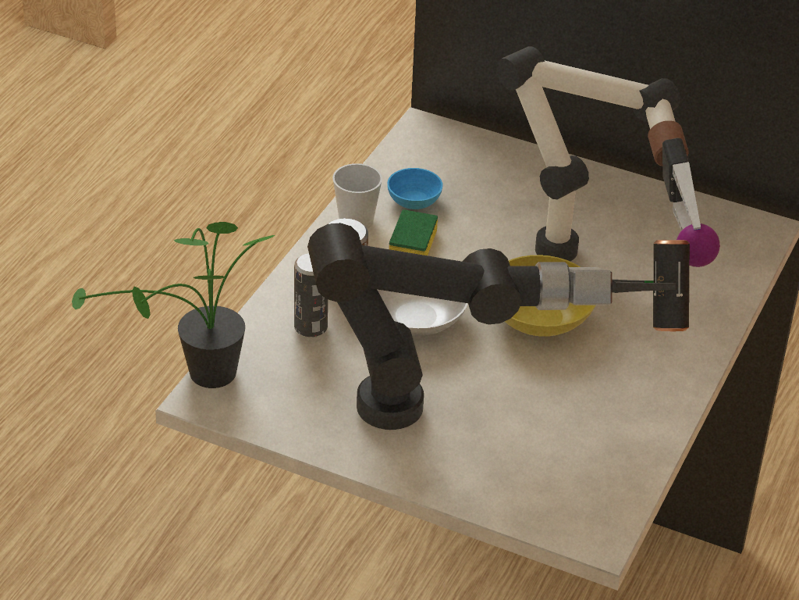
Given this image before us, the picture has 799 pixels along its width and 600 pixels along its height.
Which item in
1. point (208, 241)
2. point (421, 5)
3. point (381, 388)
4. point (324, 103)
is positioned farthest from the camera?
point (324, 103)

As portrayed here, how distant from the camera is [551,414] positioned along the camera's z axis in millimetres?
3008

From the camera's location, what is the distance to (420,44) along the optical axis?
11.732 ft

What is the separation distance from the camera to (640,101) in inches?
125.64

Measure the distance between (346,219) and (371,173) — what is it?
177mm

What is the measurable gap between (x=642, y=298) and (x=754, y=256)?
23.3cm

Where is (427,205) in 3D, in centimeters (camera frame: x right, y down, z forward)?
(4.7, -16.1, 336.6)

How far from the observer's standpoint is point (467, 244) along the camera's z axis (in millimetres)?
3322

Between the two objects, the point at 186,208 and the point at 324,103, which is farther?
the point at 324,103

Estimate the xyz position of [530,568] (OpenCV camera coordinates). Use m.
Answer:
(0.260, 0.531, 3.917)

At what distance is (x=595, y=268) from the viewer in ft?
9.664

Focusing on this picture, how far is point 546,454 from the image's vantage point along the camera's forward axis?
9.648 ft

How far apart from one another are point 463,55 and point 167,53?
6.277ft

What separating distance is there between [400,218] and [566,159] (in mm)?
308

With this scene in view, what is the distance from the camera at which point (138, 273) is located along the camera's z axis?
4583 mm

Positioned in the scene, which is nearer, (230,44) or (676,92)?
(676,92)

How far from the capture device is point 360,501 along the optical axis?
404.1cm
